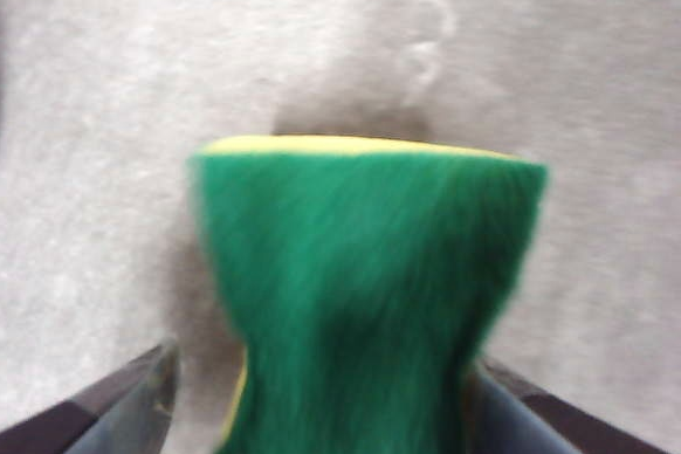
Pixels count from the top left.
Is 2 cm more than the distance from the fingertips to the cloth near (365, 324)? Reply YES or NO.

NO.

